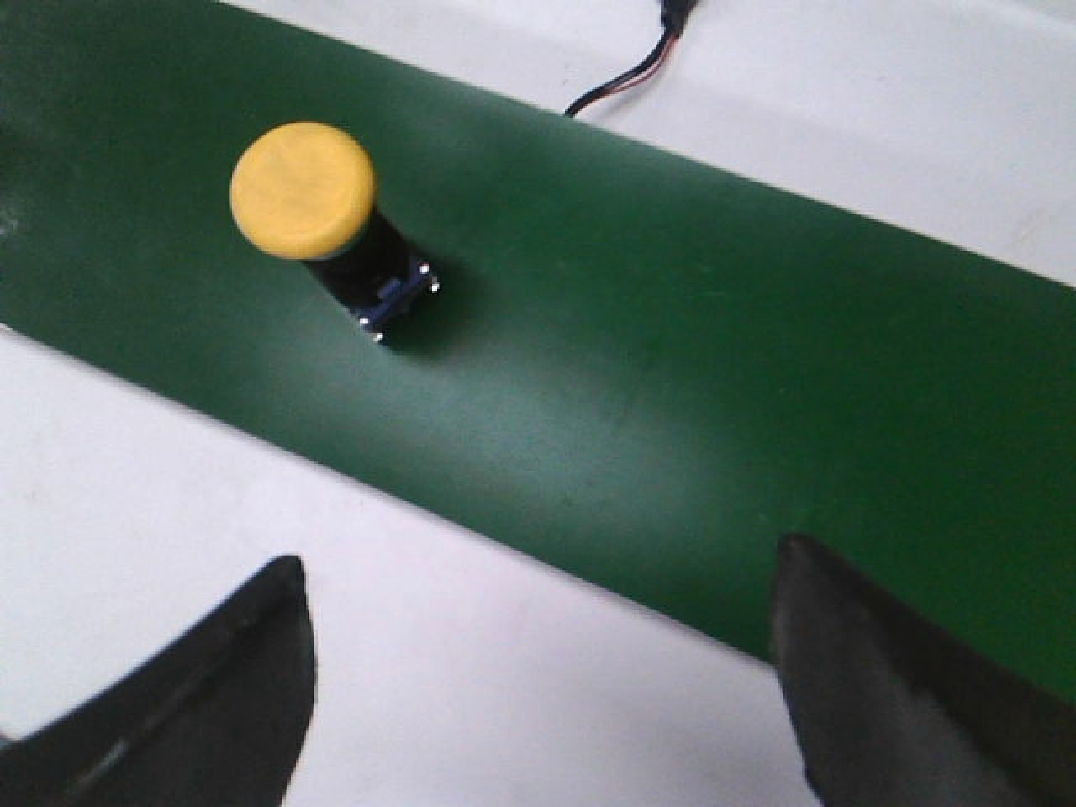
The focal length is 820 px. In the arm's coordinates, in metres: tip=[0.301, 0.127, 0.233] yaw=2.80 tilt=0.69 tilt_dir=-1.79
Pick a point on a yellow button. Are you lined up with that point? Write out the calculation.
Yellow button: pixel (305, 184)
Going straight down, the gripper lands at: (604, 641)
Offset right in the picture ≈ -0.058 m
Offset up in the picture ≈ 0.101 m
Picture right, in the arm's axes = (cos(yaw), sin(yaw)) = (cos(2.80), sin(2.80)) = (-0.942, 0.335)
Picture up, in the arm's axes = (-sin(yaw), cos(yaw)) = (-0.335, -0.942)
Move = offset right × picture right + offset up × picture up = -0.058 × (-0.942, 0.335) + 0.101 × (-0.335, -0.942) = (0.021, -0.115) m
Goal = tip + move = (0.301, 0.127) + (0.021, -0.115) = (0.322, 0.012) m
Length of the move = √(0.021² + (-0.115)²) = 0.117 m
Lined up (within 0.02 m)? 0.117 ≥ 0.02, so no
